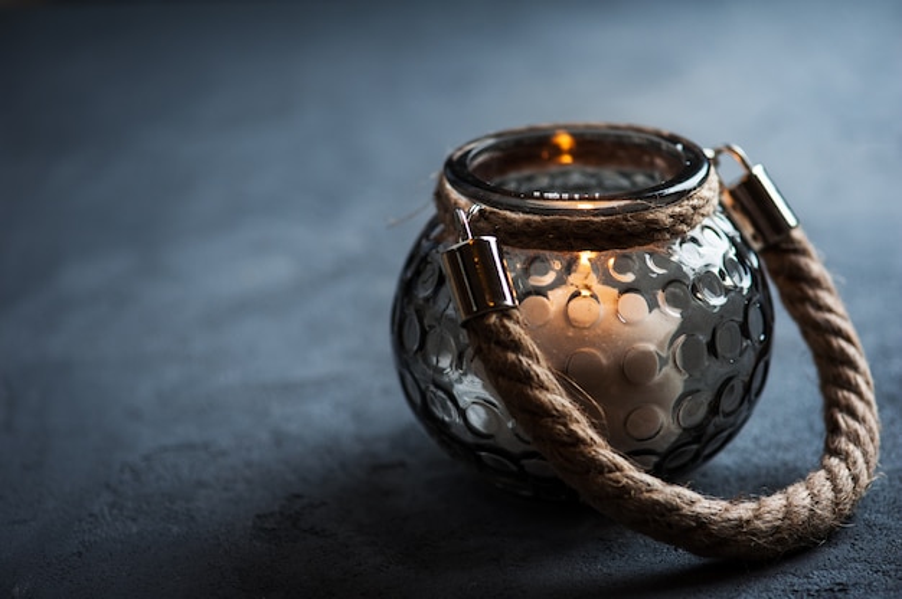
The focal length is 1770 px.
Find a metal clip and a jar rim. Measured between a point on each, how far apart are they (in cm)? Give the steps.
Metal clip: pixel (477, 272), depth ≈ 50.7 cm
Jar rim: pixel (571, 156), depth ≈ 59.3 cm
Difference in the image plane ≈ 5.2 cm
Depth difference = 59.3 − 50.7 = 8.6 cm
Distance = √(difference in the image plane² + depth difference²) = √(5.2² + 8.6²) = 10.0 cm
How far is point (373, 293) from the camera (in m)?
0.77
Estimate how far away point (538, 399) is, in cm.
50.1
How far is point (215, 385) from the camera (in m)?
0.67
